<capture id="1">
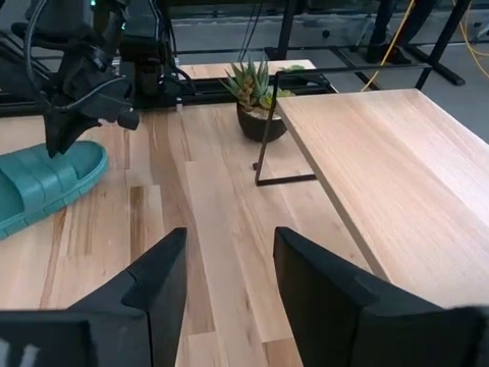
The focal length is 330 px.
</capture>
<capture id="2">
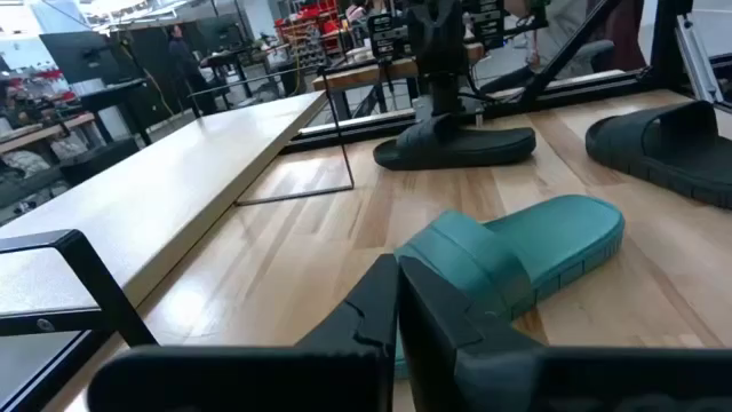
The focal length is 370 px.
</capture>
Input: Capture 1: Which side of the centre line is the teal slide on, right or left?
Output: left
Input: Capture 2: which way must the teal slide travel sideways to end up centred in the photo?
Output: left
